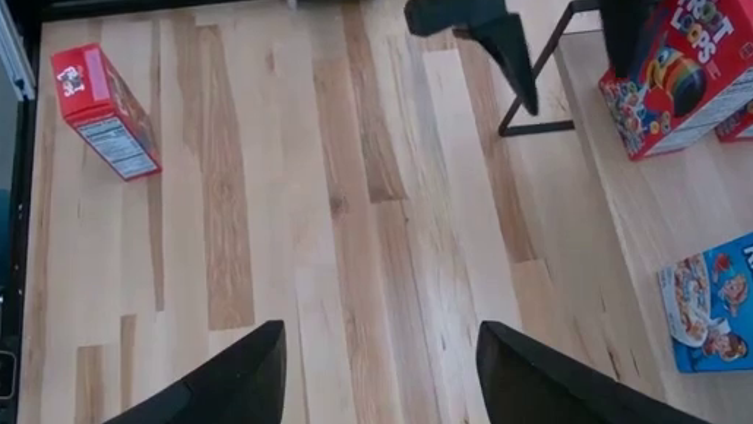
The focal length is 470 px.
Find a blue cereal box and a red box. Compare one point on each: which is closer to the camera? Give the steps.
Blue cereal box: pixel (733, 287), depth ≈ 26.6 cm
Red box: pixel (103, 111), depth ≈ 40.7 cm
Comparison: 26.6 < 40.7
Answer: blue cereal box
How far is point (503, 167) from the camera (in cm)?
52.0
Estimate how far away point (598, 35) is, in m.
0.389
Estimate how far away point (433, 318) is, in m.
0.472
